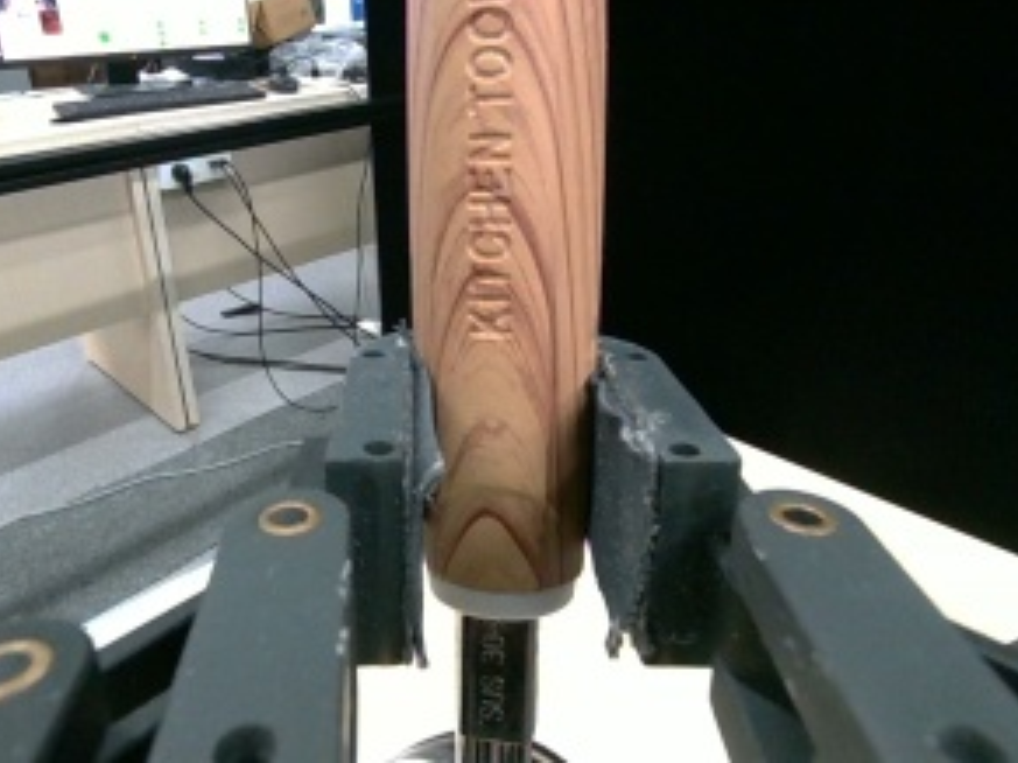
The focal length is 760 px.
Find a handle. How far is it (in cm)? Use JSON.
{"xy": [505, 19], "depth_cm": 8.8}
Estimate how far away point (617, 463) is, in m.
0.089
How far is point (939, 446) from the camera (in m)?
1.019
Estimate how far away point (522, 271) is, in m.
0.093
